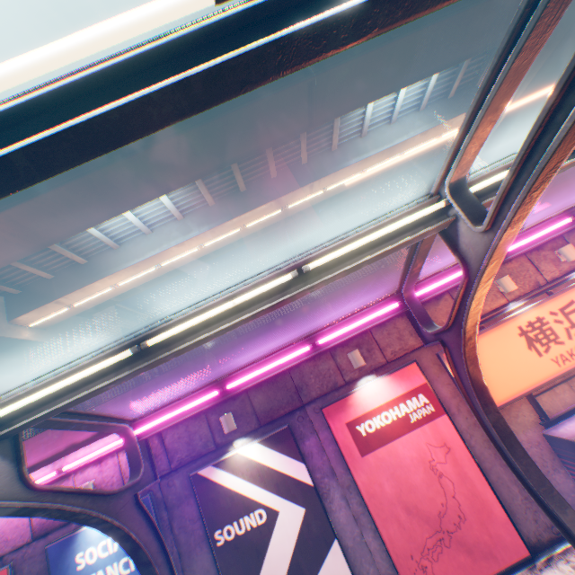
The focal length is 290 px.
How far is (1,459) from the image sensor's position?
3.81 m

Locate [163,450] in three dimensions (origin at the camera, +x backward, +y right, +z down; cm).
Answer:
(-725, -314, 411)

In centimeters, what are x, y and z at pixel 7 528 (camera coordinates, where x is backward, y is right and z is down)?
(-704, -685, 590)

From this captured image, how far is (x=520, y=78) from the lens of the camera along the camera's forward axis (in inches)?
106

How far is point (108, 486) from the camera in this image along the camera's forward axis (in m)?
7.12

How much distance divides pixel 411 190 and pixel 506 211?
32584 mm

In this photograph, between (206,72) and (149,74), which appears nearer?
(206,72)

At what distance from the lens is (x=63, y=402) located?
3.74 m

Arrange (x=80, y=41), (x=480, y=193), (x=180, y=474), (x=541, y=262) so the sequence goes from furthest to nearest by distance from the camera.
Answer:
(x=541, y=262) → (x=180, y=474) → (x=480, y=193) → (x=80, y=41)

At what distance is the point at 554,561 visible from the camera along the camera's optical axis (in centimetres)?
588

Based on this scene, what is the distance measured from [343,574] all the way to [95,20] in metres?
14.5

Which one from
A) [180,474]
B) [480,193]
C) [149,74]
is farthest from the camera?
[180,474]

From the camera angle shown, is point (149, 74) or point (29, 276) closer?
point (149, 74)

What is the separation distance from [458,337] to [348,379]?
2.94 meters

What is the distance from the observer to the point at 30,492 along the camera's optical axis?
3.95 m

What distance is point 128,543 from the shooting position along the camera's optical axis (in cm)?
516

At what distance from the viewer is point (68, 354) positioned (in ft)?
59.4

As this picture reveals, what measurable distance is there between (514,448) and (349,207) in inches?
1194

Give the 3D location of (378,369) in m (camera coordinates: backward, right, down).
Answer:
(-7.43, 2.36, 2.12)

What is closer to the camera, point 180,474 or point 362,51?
point 180,474

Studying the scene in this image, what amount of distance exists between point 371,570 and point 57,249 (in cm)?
1594

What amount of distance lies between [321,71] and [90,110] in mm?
10628

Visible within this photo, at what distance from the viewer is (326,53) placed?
1.55 metres
